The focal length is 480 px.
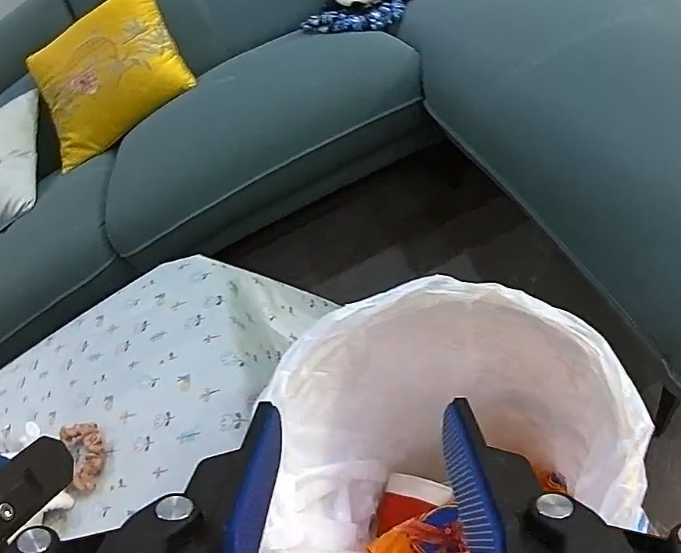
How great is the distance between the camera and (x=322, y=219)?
1.222 meters

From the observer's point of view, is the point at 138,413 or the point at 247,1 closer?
the point at 138,413

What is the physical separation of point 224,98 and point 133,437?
76.6 centimetres

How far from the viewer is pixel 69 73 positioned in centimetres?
105.9

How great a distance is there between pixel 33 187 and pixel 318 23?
82.3cm

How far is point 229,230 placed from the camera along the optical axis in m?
0.957

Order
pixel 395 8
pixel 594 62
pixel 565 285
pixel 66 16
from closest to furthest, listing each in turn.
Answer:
pixel 594 62 → pixel 565 285 → pixel 395 8 → pixel 66 16

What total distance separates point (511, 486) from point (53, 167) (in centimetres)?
143.6

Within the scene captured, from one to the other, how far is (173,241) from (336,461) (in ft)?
2.150

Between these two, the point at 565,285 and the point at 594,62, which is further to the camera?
the point at 565,285

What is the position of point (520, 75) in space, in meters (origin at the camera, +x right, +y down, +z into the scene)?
(0.259, -0.297, 0.632)

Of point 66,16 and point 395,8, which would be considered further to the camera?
point 66,16

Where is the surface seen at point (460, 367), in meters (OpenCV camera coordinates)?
(0.101, 0.077, 0.397)

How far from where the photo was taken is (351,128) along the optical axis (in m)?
0.879

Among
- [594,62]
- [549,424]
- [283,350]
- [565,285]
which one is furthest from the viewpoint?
[565,285]

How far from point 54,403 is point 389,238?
0.807 meters

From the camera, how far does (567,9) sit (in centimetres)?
71.3

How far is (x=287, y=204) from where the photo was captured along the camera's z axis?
38.85 inches

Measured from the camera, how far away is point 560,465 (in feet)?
1.245

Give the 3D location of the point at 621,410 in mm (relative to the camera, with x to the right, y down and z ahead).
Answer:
(166, 78, 245)

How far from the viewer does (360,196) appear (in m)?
1.237

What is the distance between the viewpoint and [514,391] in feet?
1.301

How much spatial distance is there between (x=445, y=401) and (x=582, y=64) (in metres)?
0.514
